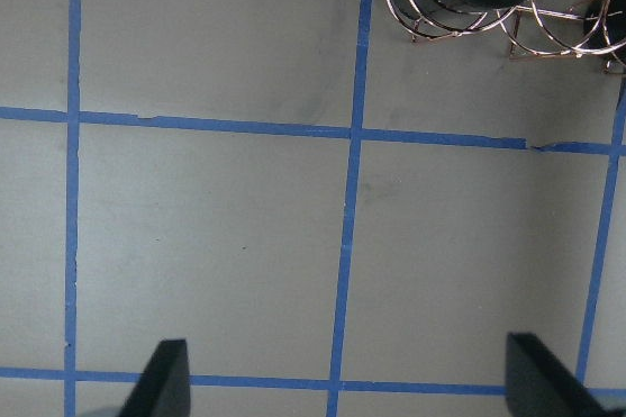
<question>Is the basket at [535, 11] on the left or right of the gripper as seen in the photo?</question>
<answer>Right</answer>
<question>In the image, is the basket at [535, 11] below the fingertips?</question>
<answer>No</answer>
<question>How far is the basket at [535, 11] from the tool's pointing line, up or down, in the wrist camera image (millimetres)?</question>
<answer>140 mm up</answer>
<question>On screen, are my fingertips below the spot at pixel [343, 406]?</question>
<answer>No</answer>
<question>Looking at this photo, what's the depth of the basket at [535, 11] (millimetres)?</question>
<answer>365 mm</answer>
